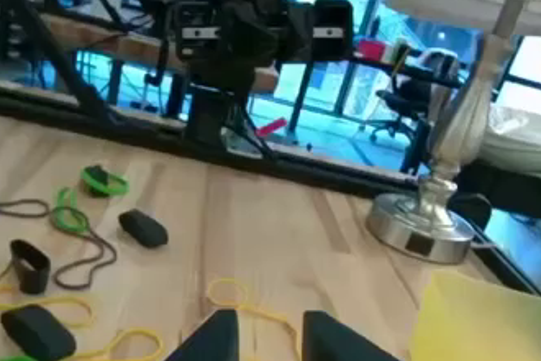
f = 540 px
Input: Turn this picture through a half turn: is the yellow bin at pixel 509,348 then on the left or right of it?
Output: left
Input: If this photo were rotated 180 degrees, which side would the yellow bin at pixel 509,348 be on, right or left?
Output: left
